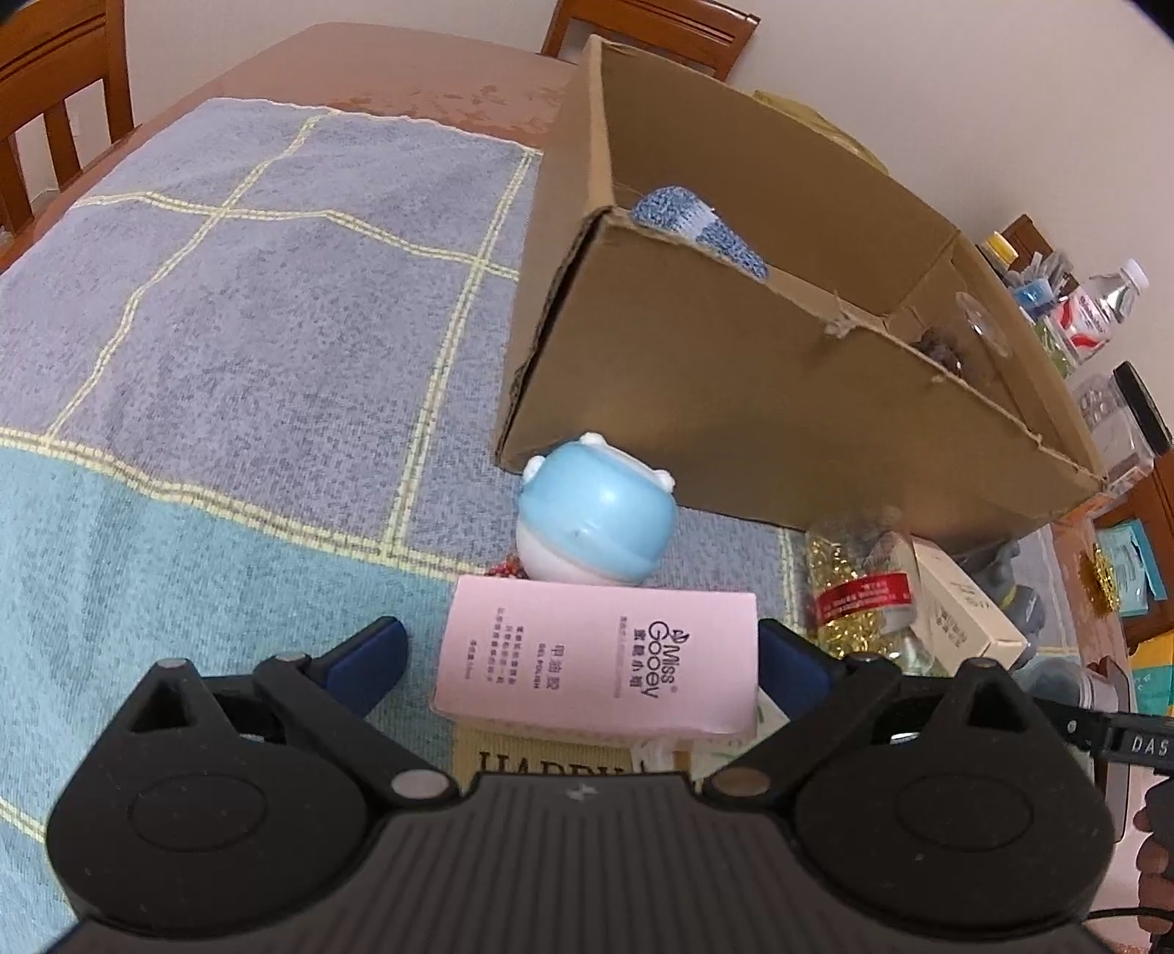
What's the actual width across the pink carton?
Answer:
Around 3.7 cm, I'd say.
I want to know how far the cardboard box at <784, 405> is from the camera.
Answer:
14.7 cm or so.
